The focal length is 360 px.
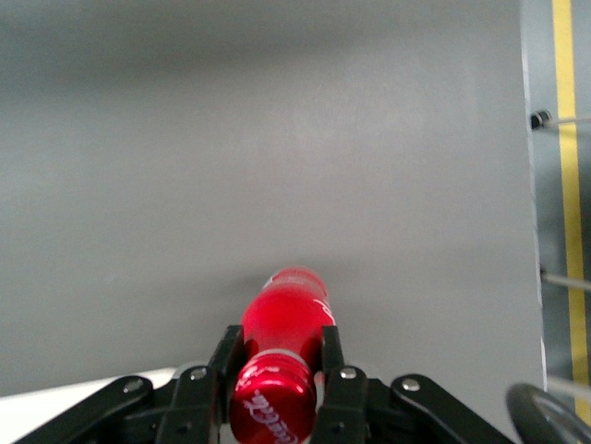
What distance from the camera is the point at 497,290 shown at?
472 millimetres

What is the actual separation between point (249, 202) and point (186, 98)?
0.147 metres

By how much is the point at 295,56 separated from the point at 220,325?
1.158 feet

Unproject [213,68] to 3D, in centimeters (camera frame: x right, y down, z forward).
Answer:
(-10.4, -18.5, 42.7)

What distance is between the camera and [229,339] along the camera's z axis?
0.139m

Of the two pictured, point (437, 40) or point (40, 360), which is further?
point (40, 360)

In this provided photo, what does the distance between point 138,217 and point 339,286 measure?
27.3 centimetres

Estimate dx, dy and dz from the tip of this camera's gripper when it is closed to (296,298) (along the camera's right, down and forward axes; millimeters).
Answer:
(8, -15, 26)

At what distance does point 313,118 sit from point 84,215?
31.3 centimetres

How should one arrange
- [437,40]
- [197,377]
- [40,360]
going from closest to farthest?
1. [197,377]
2. [437,40]
3. [40,360]

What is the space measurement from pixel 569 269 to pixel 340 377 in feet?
5.094

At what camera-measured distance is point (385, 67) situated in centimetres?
43.1

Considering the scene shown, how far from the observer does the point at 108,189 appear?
1.458ft

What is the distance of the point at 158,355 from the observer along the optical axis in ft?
1.559

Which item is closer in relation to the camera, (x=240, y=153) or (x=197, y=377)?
(x=197, y=377)

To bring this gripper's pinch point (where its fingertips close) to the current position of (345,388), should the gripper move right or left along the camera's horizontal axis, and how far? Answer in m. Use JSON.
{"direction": "right", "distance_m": 0.023}

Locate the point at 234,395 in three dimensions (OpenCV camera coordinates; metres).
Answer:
(-0.022, 0.059, 0.121)

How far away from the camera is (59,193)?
1.457 feet

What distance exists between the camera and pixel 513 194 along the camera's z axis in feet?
1.491

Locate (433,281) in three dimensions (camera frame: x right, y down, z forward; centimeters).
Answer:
(17.7, 7.8, 46.8)

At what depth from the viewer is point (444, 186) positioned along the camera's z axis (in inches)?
17.78

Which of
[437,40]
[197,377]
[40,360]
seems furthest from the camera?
[40,360]

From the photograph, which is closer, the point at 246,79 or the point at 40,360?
the point at 246,79

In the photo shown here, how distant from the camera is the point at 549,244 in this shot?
1.287 m

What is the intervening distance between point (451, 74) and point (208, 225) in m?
0.355

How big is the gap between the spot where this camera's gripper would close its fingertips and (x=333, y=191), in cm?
31.3

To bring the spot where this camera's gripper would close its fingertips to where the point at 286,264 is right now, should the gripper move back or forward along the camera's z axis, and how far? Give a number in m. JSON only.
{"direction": "forward", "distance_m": 0.306}
